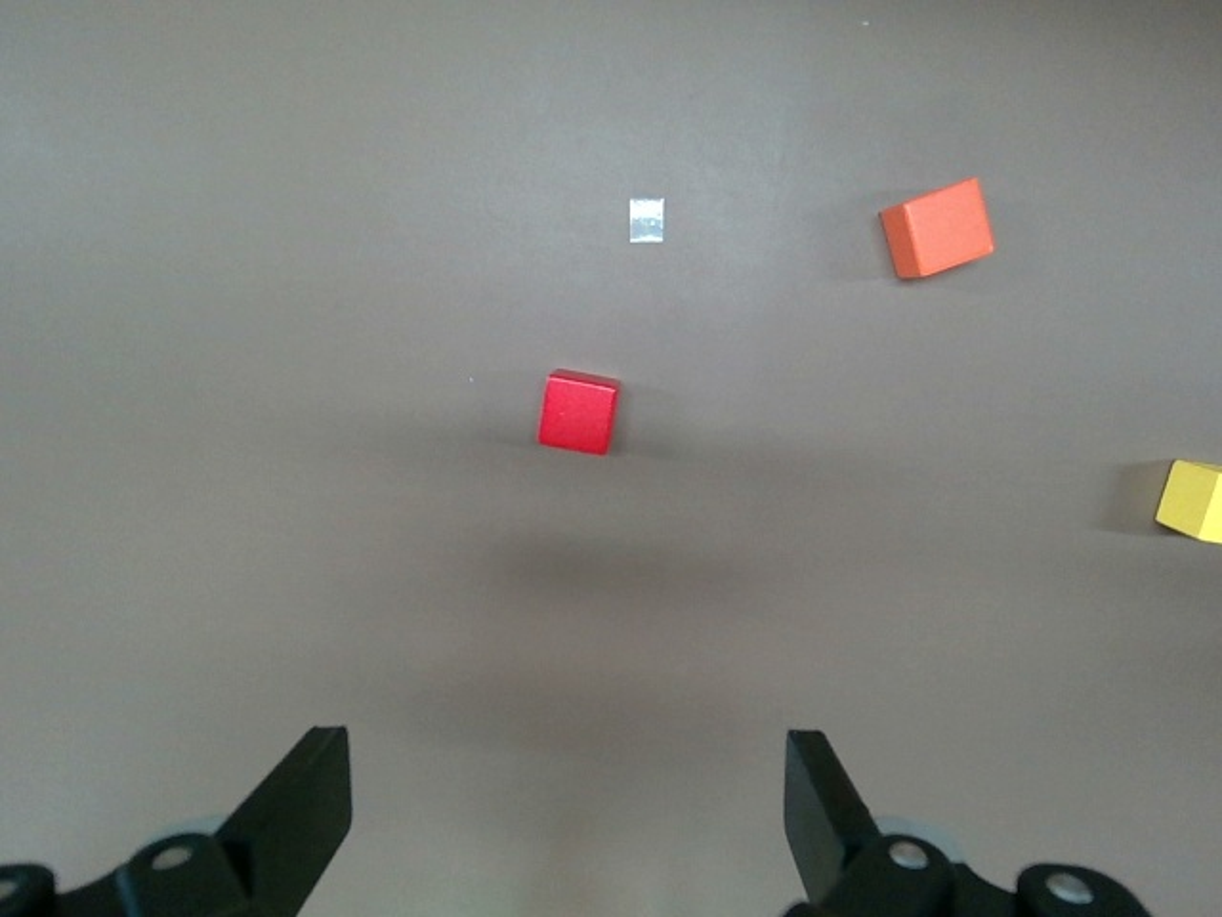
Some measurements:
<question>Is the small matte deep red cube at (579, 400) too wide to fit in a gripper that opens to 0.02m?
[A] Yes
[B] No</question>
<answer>A</answer>
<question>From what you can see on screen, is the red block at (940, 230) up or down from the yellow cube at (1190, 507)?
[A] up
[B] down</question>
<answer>A</answer>
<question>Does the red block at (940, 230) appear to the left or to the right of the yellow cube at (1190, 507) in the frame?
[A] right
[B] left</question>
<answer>B</answer>
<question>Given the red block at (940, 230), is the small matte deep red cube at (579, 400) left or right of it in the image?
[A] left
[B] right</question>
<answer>A</answer>
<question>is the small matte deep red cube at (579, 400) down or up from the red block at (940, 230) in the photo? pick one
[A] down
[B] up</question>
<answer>A</answer>
